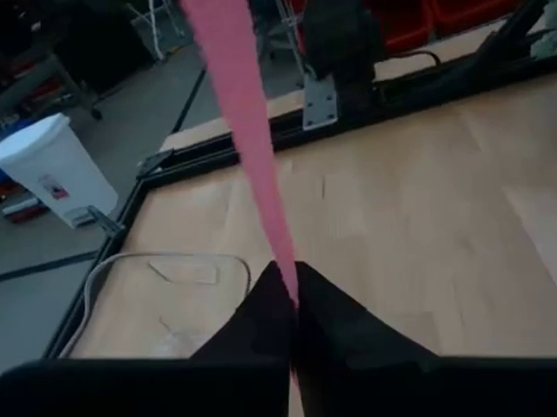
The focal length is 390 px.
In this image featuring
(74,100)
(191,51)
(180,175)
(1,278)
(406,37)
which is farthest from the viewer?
(191,51)

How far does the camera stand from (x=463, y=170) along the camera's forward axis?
407mm

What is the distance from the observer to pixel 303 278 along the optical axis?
9.6 centimetres

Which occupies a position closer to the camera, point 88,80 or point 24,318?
point 24,318

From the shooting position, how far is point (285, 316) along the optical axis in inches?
2.85

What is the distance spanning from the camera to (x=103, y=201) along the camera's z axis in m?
2.271

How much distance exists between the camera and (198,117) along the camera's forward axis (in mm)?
2825

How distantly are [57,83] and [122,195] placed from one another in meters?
2.039

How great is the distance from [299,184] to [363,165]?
0.080m

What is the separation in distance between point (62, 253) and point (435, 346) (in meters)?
2.329

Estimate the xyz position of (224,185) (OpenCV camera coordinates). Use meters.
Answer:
(-0.079, -0.034, 0.561)

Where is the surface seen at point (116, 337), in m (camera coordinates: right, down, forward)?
(-0.179, 0.143, 0.412)

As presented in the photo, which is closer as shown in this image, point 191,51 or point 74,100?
point 74,100

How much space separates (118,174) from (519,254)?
2692mm

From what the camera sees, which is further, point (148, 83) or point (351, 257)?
point (148, 83)

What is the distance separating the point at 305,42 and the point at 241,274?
0.289 meters

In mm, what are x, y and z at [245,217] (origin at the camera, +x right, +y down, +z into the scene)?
(-43, 11, 485)

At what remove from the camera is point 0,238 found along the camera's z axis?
265.1cm

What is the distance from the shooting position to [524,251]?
31.8 centimetres

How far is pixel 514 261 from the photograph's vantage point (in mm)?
315

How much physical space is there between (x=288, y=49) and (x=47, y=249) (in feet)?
7.254

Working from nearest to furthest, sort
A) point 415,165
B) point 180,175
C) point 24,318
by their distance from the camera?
point 415,165, point 180,175, point 24,318

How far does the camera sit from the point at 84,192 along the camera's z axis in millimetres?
2151
